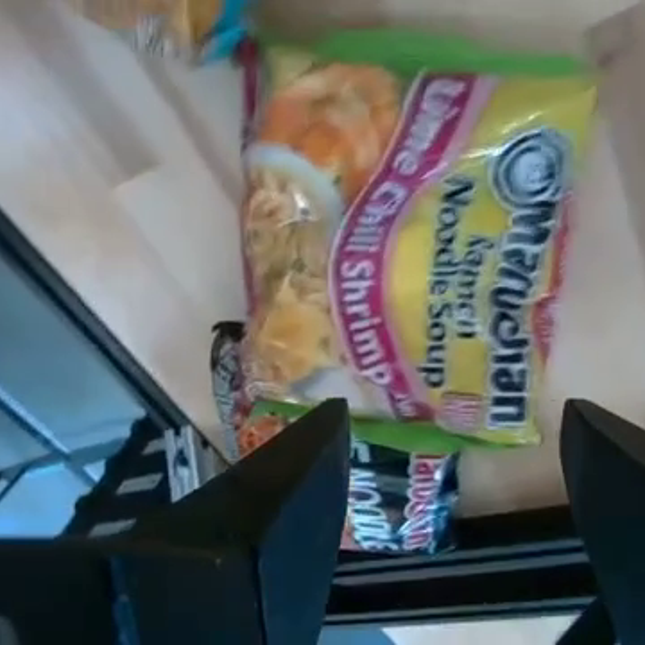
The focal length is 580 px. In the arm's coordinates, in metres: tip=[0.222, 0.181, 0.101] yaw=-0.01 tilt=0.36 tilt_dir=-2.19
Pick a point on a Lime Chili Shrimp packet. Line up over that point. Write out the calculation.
Lime Chili Shrimp packet: at (407, 251)
Going straight down, the gripper lands at: (500, 238)
Error right in the picture ≈ -0.026 m
Error up in the picture ≈ -0.004 m
Picture right, in the arm's axes = (cos(yaw), sin(yaw)) = (cos(-0.01), sin(-0.01)) = (1.000, -0.010)
Picture up, in the arm's axes = (-sin(yaw), cos(yaw)) = (0.010, 1.000)
Move = error right * picture right + error up * picture up = -0.026 * (1.000, -0.010) + (-0.004) * (0.010, 1.000) = (-0.026, -0.004) m
Goal = tip + move = (0.222, 0.181) + (-0.026, -0.004) = (0.196, 0.177) m
Distance to move = sqrt((-0.026)^2 + (-0.004)^2) = 0.026 m
Lined up to begin with (within 0.02 m)? 0.026 >= 0.02, so no
